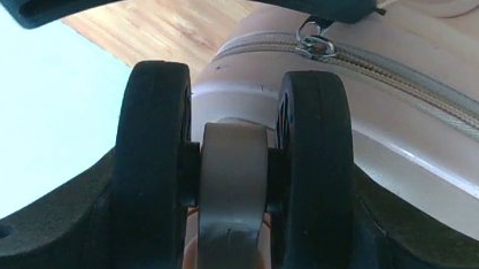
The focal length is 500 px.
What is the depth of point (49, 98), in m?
0.573
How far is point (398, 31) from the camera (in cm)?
18.5
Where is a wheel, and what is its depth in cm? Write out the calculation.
Pixel: (315, 143)
Edges: (288, 185), (351, 188)
Size in pixels = √((351 − 288)² + (188 − 185)²) = 63 px
True size ≈ 1.2 cm
Distance from the camera = focal length × true size / size in pixels = 500 × 1.2 / 63 = 9.5 cm
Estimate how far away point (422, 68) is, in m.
0.177
